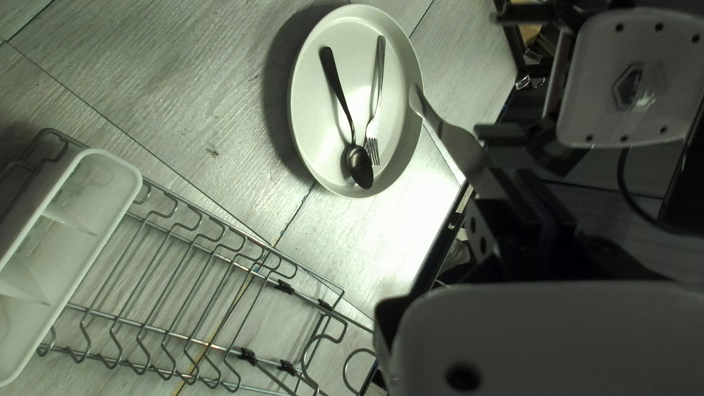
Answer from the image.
The depth of pixel (671,335) is 7.0 cm.
The distance separating pixel (671,335) and pixel (353,246) is roughly 53.4 cm.
Of the two, pixel (353,246) and pixel (321,75), the farther is pixel (353,246).
Pixel (299,19) and pixel (426,131) differ in depth, and the closer of them is pixel (299,19).
